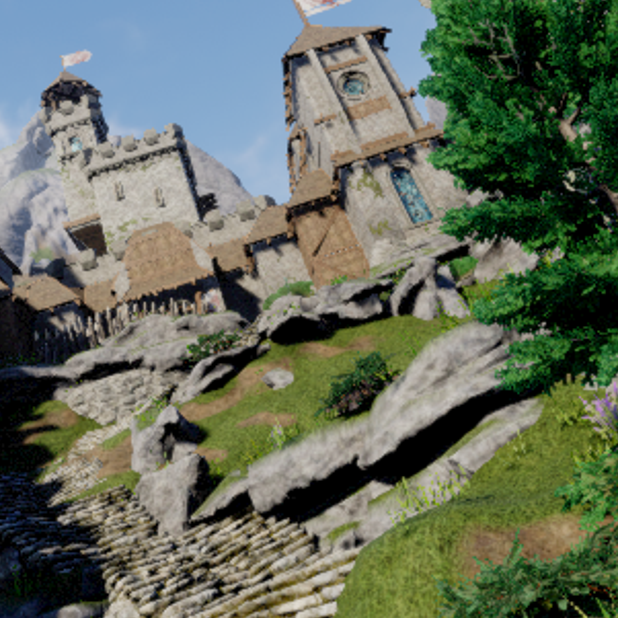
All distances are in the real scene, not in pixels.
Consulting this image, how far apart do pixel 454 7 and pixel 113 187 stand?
208 ft

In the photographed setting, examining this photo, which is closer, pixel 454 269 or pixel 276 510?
pixel 276 510

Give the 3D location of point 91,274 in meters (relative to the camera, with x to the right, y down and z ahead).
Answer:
(-19.72, -3.34, 57.83)

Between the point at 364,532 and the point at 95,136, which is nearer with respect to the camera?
the point at 364,532

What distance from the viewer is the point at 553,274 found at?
21.8ft

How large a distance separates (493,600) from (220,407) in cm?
1763

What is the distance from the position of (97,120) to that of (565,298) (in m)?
75.7

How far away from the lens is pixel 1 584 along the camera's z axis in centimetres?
1556

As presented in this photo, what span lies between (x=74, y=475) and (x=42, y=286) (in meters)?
25.0

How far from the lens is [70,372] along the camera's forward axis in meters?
30.8

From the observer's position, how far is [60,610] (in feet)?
43.9

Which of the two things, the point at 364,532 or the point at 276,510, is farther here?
the point at 276,510

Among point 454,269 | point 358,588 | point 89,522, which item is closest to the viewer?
point 358,588

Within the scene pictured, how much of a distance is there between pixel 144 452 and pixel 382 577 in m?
12.9

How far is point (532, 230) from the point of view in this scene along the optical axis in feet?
25.2

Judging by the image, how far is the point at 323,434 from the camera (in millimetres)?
14831

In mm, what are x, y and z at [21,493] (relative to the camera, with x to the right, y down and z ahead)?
(-8999, 5605, 20755)

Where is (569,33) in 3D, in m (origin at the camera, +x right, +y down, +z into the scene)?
(2.95, -3.17, 7.40)

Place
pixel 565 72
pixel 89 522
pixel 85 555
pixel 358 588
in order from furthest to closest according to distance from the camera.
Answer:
pixel 89 522 → pixel 85 555 → pixel 358 588 → pixel 565 72

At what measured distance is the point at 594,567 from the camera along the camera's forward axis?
6.02 meters

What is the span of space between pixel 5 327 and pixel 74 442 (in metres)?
13.0

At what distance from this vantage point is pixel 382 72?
130 feet

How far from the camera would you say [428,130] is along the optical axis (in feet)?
127
